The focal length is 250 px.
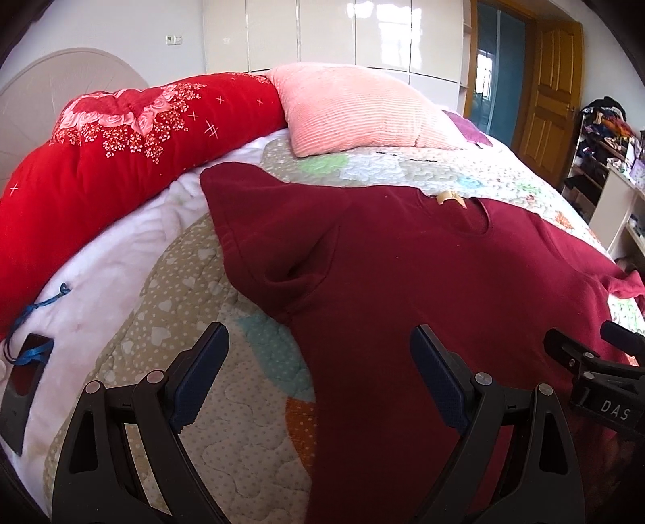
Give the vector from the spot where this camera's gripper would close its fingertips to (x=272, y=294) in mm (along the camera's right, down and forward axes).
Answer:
(-31, -15, 34)

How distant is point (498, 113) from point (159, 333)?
11.577ft

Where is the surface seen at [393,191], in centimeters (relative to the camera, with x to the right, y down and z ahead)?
(9.5, -9.2, 29.5)

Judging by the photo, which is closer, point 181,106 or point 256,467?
point 256,467

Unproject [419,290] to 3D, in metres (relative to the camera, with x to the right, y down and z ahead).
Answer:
(0.077, 0.020, 0.177)

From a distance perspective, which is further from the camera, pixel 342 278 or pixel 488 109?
pixel 488 109

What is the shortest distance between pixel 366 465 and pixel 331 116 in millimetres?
465

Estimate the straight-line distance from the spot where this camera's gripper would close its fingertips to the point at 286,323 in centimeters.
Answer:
4.3

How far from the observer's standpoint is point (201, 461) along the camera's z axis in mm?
97

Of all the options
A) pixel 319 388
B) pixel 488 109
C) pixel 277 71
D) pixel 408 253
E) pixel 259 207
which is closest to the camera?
pixel 319 388

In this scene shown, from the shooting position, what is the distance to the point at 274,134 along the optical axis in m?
0.548

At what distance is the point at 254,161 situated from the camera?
422 mm

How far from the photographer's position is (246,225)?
0.708 feet

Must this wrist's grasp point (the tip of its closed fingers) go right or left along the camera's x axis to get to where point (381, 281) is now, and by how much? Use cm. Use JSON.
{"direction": "right", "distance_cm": 4.8}

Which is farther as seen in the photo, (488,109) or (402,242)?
(488,109)

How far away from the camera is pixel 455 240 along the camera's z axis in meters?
0.232

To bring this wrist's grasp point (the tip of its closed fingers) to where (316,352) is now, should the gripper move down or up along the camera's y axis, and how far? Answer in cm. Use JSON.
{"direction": "down", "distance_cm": 2.0}

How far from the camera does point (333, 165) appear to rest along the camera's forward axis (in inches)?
15.06

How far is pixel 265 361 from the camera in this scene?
155 mm

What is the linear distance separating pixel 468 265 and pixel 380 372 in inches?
5.50

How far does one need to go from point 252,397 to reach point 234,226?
0.506ft

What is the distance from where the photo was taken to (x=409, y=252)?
215 millimetres

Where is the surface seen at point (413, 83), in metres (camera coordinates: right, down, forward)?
(0.740, -1.407, 1.450)

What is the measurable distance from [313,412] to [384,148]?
476 millimetres

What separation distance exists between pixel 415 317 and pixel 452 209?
0.614 feet

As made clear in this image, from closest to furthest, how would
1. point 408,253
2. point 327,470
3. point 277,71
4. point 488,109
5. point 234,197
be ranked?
point 327,470, point 408,253, point 234,197, point 277,71, point 488,109

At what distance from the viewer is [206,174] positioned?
36.4 cm
